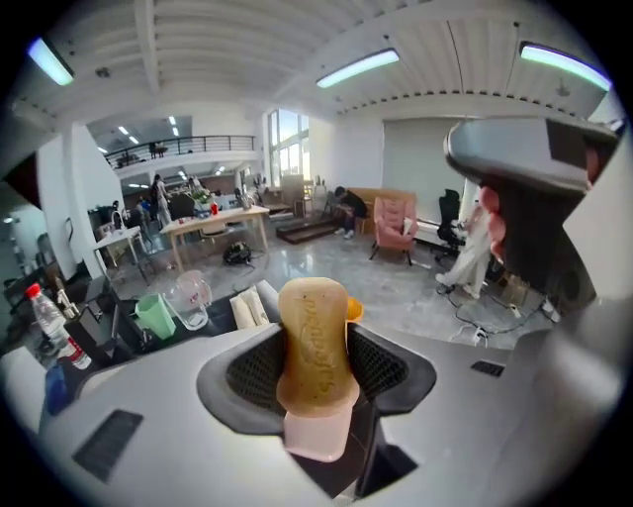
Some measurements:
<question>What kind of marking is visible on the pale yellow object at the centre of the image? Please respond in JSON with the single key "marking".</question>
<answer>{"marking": "raised lettering"}</answer>
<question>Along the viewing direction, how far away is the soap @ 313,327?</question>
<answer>0.08 meters</answer>
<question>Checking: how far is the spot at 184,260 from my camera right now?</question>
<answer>2.03 meters</answer>
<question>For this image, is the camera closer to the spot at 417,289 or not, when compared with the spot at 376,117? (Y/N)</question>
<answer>Y</answer>
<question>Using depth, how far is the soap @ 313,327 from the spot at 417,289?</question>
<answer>1.99 meters</answer>
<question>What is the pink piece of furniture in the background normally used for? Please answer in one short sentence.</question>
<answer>It is normally used for sitting.</answer>
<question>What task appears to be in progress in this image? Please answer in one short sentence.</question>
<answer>A gripper appears to be grasping and holding a pale yellow object above a grey surface.</answer>
